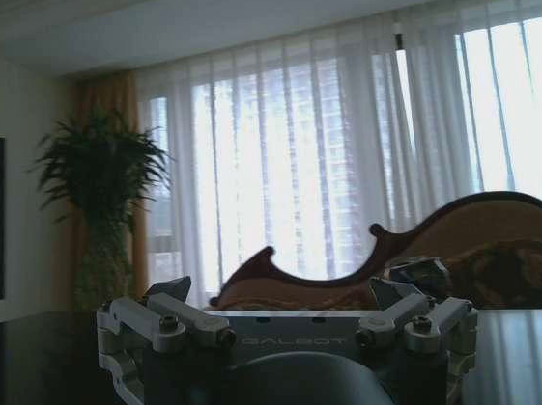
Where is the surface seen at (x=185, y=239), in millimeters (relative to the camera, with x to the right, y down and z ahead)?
(-612, 264, 2691)

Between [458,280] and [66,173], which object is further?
[66,173]

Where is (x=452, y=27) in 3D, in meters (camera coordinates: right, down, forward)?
(1.114, -1.077, 2.310)

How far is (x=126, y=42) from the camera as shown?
2.32 meters

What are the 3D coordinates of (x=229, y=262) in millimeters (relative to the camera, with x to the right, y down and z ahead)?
(-282, 409, 2573)

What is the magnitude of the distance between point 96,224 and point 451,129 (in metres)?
2.12

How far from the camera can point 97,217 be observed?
204.5cm

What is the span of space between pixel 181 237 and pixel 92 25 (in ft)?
4.74

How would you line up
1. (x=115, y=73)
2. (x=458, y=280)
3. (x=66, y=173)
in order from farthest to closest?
(x=115, y=73) → (x=66, y=173) → (x=458, y=280)

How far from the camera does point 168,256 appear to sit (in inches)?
107.90

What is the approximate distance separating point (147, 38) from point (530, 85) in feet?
7.46

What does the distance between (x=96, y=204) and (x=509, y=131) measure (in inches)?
92.94

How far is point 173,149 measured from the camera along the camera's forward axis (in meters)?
2.78

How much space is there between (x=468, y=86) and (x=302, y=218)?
4.175ft

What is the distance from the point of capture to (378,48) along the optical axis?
2411mm

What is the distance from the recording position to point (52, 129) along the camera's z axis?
262.7 centimetres

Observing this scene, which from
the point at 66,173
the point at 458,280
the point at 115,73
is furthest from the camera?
the point at 115,73

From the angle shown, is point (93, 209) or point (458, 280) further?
point (93, 209)

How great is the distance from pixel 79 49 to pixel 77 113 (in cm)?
63.4

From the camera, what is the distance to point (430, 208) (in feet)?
7.35

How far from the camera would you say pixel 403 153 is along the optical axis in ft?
7.61

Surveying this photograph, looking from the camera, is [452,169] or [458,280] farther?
[452,169]

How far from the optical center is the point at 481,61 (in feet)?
7.37
